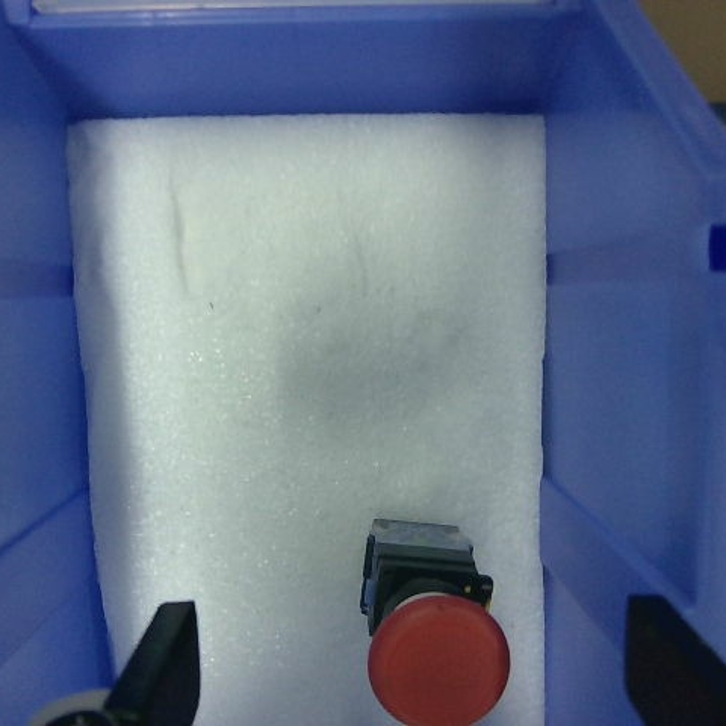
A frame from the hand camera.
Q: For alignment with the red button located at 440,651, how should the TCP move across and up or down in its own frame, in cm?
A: It's 1.1 cm right and 2.0 cm down in the gripper's frame.
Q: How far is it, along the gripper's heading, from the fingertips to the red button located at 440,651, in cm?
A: Roughly 2.2 cm ahead of the tips.
